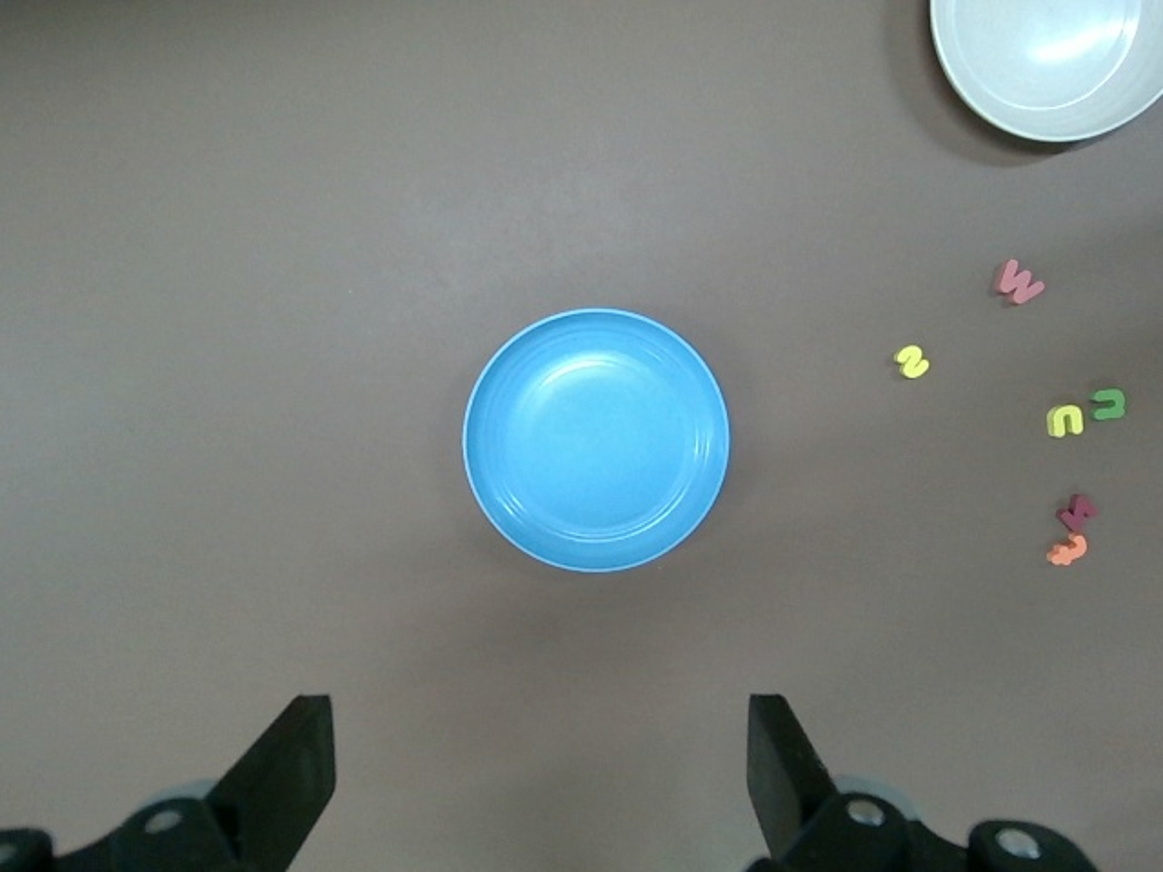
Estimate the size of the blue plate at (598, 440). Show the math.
True size: about 19.8 cm
Opposite edges: (462, 441), (729, 441)
Apparent size = 729 - 462 = 267 px
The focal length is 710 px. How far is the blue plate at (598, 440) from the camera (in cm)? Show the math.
Distance from the camera = focal length * true size / apparent size = 710 * 19.8 / 267 = 52.7 cm
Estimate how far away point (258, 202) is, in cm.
51.4
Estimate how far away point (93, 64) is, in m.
0.50
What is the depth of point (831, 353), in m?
0.54
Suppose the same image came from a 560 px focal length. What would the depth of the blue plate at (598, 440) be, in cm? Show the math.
Distance from the camera = focal length * true size / apparent size = 560 * 19.8 / 267 = 41.5 cm
